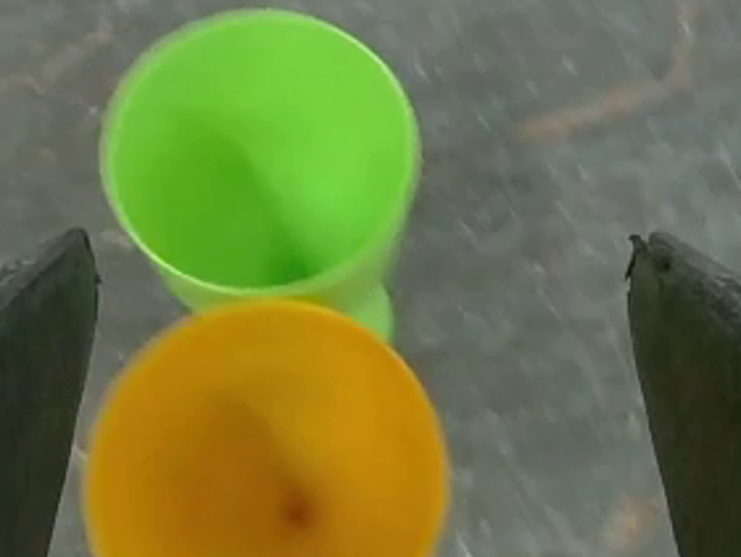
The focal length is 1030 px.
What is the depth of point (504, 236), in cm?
44.0
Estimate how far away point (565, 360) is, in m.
0.417
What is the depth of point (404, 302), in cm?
42.7
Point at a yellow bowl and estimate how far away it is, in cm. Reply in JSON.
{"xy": [270, 458], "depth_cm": 31.9}
